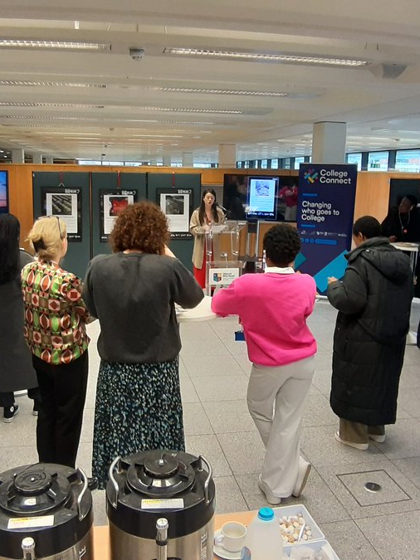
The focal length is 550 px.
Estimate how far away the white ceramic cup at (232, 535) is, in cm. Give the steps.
Opposite edges: (232, 521), (232, 552)
Physical span ≈ 9.2 cm
Span in pixels = 552 - 521 = 31 px
Distance = focal length * physical span / span in pixels = 550 * 9.2 / 31 = 163.2 cm
